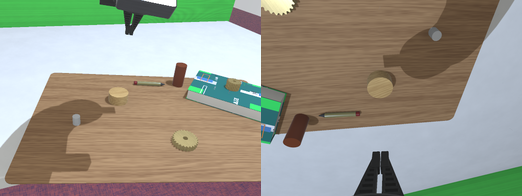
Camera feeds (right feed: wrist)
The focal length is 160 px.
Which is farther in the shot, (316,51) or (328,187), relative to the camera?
(328,187)

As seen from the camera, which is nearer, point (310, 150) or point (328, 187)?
point (310, 150)

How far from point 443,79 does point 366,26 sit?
0.184 meters

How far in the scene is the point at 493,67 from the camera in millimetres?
327

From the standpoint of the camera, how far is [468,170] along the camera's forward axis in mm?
640

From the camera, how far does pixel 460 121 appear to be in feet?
1.408

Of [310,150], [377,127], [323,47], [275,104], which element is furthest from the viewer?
[310,150]

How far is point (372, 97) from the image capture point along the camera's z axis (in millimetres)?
337

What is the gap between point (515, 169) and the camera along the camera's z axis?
2.208 ft

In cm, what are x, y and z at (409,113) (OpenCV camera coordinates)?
(4.3, 3.7, 38.2)

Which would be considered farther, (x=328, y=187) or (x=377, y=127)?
(x=328, y=187)

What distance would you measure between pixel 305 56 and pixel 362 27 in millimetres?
106

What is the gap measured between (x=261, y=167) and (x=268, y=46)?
15.27 inches

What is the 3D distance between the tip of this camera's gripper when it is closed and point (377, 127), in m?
0.260

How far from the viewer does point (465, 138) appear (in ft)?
1.589

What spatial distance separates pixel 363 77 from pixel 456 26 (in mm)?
182

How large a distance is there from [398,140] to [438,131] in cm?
11.3

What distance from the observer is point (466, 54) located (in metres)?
0.297

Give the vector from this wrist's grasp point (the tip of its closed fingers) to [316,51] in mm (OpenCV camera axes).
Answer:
(-112, -127, 115)

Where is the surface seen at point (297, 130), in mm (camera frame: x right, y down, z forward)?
(-182, 63, 310)

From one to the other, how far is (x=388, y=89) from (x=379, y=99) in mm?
52

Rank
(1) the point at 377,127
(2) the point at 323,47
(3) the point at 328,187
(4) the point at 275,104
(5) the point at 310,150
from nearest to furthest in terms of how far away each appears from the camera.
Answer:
(2) the point at 323,47 → (4) the point at 275,104 → (1) the point at 377,127 → (5) the point at 310,150 → (3) the point at 328,187

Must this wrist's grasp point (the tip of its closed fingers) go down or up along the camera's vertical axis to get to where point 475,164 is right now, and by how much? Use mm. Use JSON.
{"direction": "down", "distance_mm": 202}

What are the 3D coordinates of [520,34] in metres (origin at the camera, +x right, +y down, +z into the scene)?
(0.230, -0.113, 0.287)

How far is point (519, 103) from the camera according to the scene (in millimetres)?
410

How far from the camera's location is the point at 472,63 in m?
0.311
